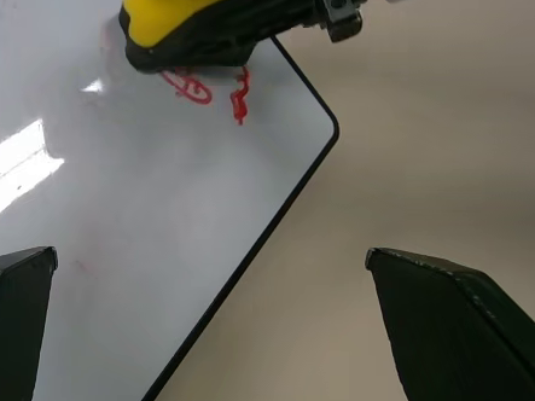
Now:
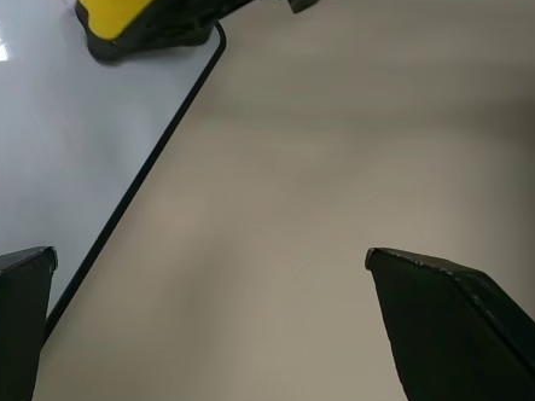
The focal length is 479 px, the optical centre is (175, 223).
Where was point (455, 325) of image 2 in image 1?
on the gripper
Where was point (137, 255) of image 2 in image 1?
[233, 338]
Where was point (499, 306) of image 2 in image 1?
on the gripper
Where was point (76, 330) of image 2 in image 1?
out of view
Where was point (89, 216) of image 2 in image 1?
[194, 297]
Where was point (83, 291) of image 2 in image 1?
[179, 368]
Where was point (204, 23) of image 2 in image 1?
moved
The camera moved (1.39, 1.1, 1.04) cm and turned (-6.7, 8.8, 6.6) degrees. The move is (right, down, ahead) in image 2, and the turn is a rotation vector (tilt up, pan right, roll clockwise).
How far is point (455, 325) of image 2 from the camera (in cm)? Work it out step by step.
Same point in image 1: it moves with the camera, so can't triangulate
Depth ≈ 7.4 cm
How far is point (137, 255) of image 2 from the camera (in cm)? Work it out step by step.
Same point in image 1: (233, 338)
Lens distortion: small
Without the rotation = (233, 338) rotated by (6.7, -8.8, -6.6) degrees = (168, 276)
Disparity in x = 168 - 137 = 31 px
Pixels from centre = 168 - 175 = -7 px
Depth = (focal length · move right - pixels from centre · move ahead) / disparity = (479 · 1.39 - (-7) · 1.04) / 31 = (665.81 - (-7.28)) / 31 = 673.09 / 31 = 21.7 cm
